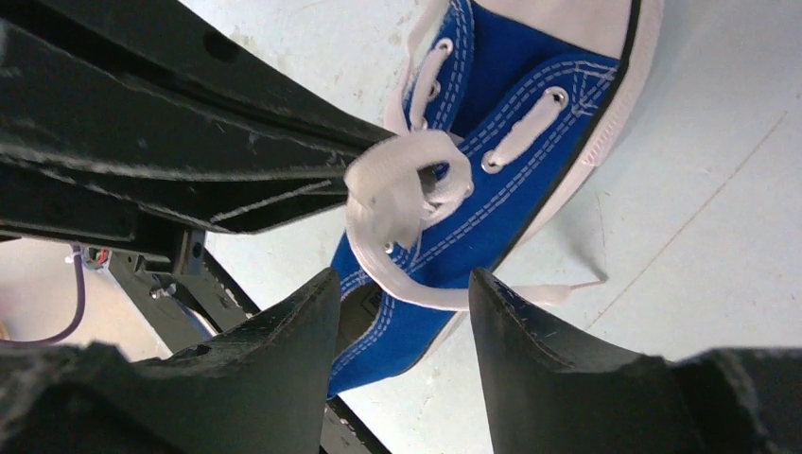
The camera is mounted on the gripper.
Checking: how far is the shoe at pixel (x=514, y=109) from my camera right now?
15.8 centimetres
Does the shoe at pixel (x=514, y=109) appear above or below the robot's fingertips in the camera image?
above
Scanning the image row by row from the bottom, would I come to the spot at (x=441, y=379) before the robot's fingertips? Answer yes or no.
yes
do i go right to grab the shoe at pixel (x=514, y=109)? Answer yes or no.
yes
